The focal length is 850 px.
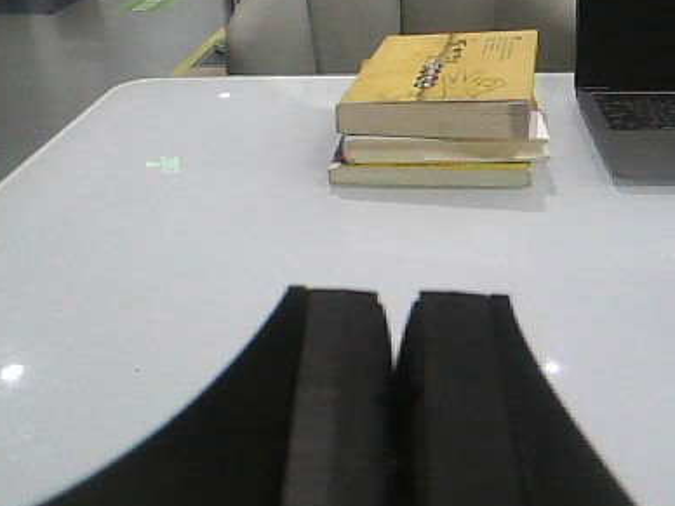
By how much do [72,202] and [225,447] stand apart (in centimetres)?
60.5

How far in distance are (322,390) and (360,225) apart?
49.9 cm

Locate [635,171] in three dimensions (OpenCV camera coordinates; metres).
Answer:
(0.224, -0.061, 0.627)

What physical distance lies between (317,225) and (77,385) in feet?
0.67

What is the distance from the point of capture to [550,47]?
1.07 meters

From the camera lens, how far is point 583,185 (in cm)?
63.2

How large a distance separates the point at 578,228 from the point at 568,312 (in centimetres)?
10.8

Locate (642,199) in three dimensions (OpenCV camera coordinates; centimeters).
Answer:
(22.0, -3.8, 60.4)

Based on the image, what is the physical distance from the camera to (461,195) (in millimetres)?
626

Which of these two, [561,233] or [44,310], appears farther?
[561,233]

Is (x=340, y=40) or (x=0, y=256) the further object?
(x=340, y=40)

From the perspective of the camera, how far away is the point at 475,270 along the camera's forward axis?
527 millimetres

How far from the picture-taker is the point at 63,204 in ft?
2.14

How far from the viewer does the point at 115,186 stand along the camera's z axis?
67.8cm

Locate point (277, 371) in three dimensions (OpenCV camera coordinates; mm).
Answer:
(-7, 13, 98)

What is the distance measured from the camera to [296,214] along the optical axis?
24.24 inches

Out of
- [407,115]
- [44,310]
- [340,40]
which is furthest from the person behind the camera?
[340,40]

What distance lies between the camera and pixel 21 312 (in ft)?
1.71

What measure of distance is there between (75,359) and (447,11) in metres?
0.83

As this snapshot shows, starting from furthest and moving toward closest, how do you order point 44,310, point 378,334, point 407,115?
point 407,115
point 44,310
point 378,334

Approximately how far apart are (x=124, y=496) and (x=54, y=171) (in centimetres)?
68.0

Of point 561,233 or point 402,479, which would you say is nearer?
point 402,479

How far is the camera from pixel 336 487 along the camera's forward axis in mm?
81
